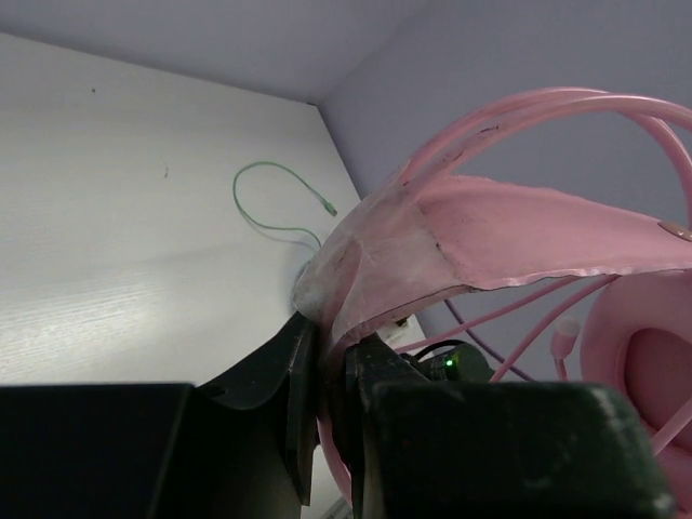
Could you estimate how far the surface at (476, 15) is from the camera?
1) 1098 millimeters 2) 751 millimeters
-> 2
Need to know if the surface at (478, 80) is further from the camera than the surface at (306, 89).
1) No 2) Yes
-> 1
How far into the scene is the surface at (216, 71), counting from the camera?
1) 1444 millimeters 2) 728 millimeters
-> 2
